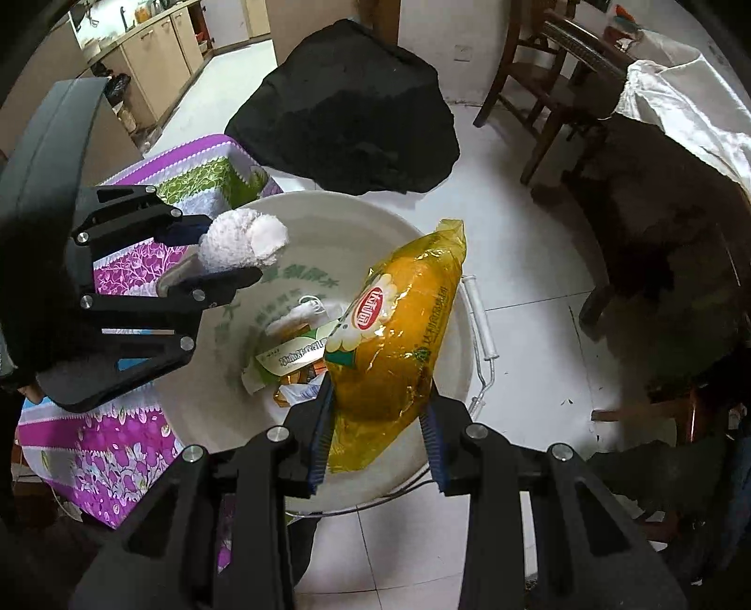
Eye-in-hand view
Planning a pinch grasp on the yellow snack bag near [381, 350]: how wide is it? 4.0 cm
whats closer to the camera the white bucket near [340, 236] or the yellow snack bag near [381, 350] the yellow snack bag
